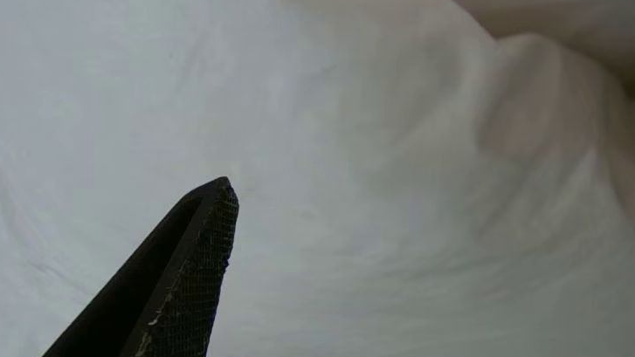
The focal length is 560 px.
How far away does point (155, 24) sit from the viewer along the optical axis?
185 millimetres

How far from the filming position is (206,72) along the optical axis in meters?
0.183

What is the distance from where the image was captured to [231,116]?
0.190 metres

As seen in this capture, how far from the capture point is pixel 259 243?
9.45 inches

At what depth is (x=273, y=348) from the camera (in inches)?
13.10

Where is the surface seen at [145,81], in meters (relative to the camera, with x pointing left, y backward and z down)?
(0.058, -0.208, -0.033)

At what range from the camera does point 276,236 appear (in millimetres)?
229

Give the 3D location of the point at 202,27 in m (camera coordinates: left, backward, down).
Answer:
(0.032, -0.172, -0.043)

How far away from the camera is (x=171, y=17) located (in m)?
0.178

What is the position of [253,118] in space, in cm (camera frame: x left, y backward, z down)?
(1.9, -18.4, -1.8)

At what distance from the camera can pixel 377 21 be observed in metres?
0.152

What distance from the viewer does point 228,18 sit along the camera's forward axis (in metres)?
0.162
